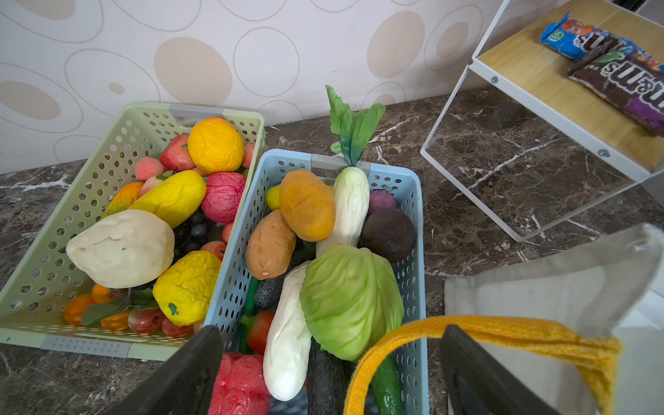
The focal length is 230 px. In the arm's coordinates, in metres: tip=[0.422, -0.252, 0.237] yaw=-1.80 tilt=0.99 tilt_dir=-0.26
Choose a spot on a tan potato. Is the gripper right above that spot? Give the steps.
Tan potato: at (270, 248)
Going straight down, the gripper lands at: (320, 346)
Offset right in the picture ≈ -0.053 m
Offset up in the picture ≈ 0.087 m
Picture right, in the arm's axes = (cos(yaw), sin(yaw)) = (cos(-1.80), sin(-1.80)) = (-0.227, -0.974)
Picture up, in the arm's axes = (-sin(yaw), cos(yaw)) = (0.974, -0.227)
Move = offset right × picture right + offset up × picture up = -0.053 × (-0.227, -0.974) + 0.087 × (0.974, -0.227) = (0.097, 0.032) m
Target = tip + move = (0.422, -0.252) + (0.097, 0.032) = (0.519, -0.220) m
Length of the move = √(0.097² + 0.032²) = 0.102 m
Lined up (within 0.02 m)? 0.102 ≥ 0.02, so no
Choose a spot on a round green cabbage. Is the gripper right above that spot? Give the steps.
Round green cabbage: at (351, 301)
Going straight down, the gripper lands at: (320, 346)
Offset right in the picture ≈ 0.023 m
Offset up in the picture ≈ 0.028 m
Picture right, in the arm's axes = (cos(yaw), sin(yaw)) = (cos(-1.80), sin(-1.80)) = (-0.227, -0.974)
Picture up, in the arm's axes = (-sin(yaw), cos(yaw)) = (0.974, -0.227)
Move = offset right × picture right + offset up × picture up = 0.023 × (-0.227, -0.974) + 0.028 × (0.974, -0.227) = (0.022, -0.029) m
Target = tip + move = (0.422, -0.252) + (0.022, -0.029) = (0.444, -0.281) m
Length of the move = √(0.022² + (-0.029)²) = 0.036 m
Lined up (within 0.02 m)? 0.036 ≥ 0.02, so no
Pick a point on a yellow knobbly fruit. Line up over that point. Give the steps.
Yellow knobbly fruit: at (215, 146)
Going straight down, the gripper lands at: (320, 346)
Offset right in the picture ≈ -0.139 m
Offset up in the picture ≈ 0.218 m
Picture right, in the arm's axes = (cos(yaw), sin(yaw)) = (cos(-1.80), sin(-1.80)) = (-0.227, -0.974)
Picture up, in the arm's axes = (-sin(yaw), cos(yaw)) = (0.974, -0.227)
Move = offset right × picture right + offset up × picture up = -0.139 × (-0.227, -0.974) + 0.218 × (0.974, -0.227) = (0.244, 0.086) m
Target = tip + move = (0.422, -0.252) + (0.244, 0.086) = (0.666, -0.166) m
Length of the move = √(0.244² + 0.086²) = 0.259 m
Lined up before moving (within 0.02 m)? 0.259 ≥ 0.02, so no
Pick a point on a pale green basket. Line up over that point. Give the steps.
Pale green basket: at (141, 124)
Going straight down, the gripper lands at: (320, 346)
Offset right in the picture ≈ -0.282 m
Offset up in the picture ≈ 0.289 m
Picture right, in the arm's axes = (cos(yaw), sin(yaw)) = (cos(-1.80), sin(-1.80)) = (-0.227, -0.974)
Picture up, in the arm's axes = (-sin(yaw), cos(yaw)) = (0.974, -0.227)
Move = offset right × picture right + offset up × picture up = -0.282 × (-0.227, -0.974) + 0.289 × (0.974, -0.227) = (0.345, 0.209) m
Target = tip + move = (0.422, -0.252) + (0.345, 0.209) = (0.767, -0.043) m
Length of the move = √(0.345² + 0.209²) = 0.403 m
Lined up before moving (within 0.02 m)? 0.403 ≥ 0.02, so no
